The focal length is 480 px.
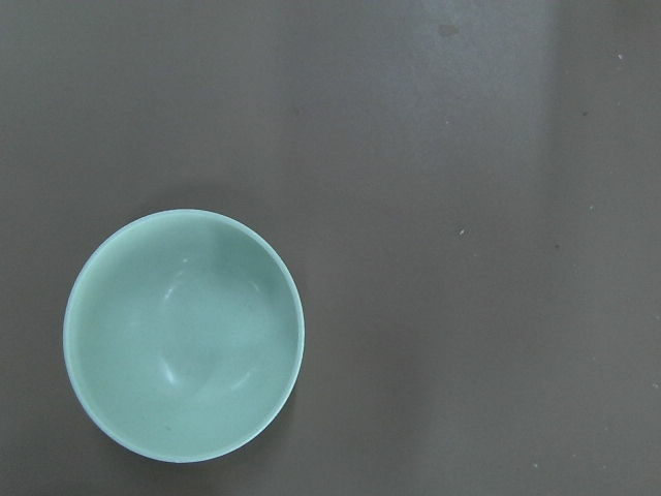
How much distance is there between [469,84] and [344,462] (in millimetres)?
255

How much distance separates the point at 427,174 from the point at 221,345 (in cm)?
17.3

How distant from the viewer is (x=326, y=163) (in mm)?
316

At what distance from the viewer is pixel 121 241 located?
27.0 cm

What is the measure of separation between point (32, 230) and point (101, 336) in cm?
10.6

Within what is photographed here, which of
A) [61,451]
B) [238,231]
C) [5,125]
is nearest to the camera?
[238,231]

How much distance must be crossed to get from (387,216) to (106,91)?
0.215 metres

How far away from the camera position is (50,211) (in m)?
0.330

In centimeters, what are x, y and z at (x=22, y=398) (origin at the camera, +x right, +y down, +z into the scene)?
(-20.9, 10.2, 32.1)

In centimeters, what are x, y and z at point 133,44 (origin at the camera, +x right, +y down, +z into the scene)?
(-13.9, -14.2, 33.6)

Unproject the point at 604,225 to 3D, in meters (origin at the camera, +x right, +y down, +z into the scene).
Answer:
(0.170, -0.013, 0.297)

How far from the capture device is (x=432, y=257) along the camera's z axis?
0.305m

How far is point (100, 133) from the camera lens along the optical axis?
1.089 feet

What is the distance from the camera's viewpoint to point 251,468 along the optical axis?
30.4 cm

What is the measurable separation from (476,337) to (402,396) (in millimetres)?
59

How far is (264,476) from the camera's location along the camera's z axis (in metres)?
0.303

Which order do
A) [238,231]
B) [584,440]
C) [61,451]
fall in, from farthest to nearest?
[61,451] > [584,440] > [238,231]

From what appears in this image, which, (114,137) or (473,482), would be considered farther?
(114,137)

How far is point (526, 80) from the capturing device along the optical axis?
309mm

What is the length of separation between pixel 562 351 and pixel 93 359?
11.01 inches

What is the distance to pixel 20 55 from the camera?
34.2 centimetres

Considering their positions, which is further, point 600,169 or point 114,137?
point 114,137
